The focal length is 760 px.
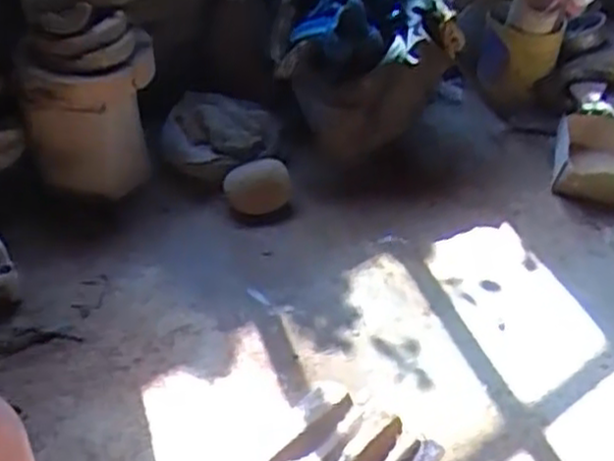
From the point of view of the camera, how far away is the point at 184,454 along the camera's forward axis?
2.923 feet

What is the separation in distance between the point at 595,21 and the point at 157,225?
0.902 meters

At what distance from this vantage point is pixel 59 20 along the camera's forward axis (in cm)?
100.4

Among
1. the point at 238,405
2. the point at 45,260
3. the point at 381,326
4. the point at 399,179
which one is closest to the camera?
the point at 238,405

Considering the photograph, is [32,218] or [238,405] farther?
[32,218]

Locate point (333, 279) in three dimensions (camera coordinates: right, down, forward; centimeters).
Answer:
(3.9, 7.2, 111.7)

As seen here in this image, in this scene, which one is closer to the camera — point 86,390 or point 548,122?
point 86,390

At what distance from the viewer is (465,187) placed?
4.191ft

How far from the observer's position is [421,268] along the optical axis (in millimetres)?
1124

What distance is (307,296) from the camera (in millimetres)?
1089

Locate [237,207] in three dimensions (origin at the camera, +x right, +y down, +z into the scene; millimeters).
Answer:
(-112, -37, 1233)

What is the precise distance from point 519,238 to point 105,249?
63.6cm

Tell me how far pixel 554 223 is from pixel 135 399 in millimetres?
700

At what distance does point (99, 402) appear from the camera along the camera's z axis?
0.953 metres

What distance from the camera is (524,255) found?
113.5 centimetres

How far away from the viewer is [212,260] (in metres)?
1.174

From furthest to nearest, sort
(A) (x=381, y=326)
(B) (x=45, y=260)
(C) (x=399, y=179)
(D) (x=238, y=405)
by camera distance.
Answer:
(C) (x=399, y=179)
(B) (x=45, y=260)
(A) (x=381, y=326)
(D) (x=238, y=405)

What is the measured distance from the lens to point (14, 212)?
1262mm

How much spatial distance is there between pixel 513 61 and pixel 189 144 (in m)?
0.610

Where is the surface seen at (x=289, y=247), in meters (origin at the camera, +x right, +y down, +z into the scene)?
(-0.028, 0.026, 1.206)

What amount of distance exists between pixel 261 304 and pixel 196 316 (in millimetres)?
93

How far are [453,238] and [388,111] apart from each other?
0.808 feet

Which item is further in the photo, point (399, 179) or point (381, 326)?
point (399, 179)
